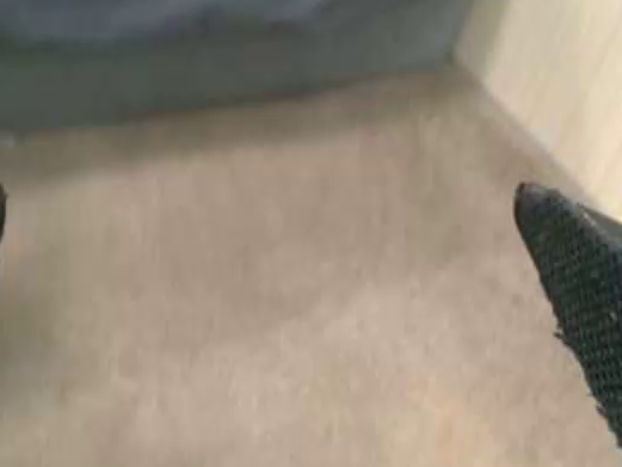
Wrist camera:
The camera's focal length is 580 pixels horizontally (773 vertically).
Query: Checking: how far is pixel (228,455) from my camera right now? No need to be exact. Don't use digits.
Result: Forty-three centimetres.
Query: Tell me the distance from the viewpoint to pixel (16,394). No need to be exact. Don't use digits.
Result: Forty-one centimetres.
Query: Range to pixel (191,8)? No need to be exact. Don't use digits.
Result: Fifty-seven centimetres.
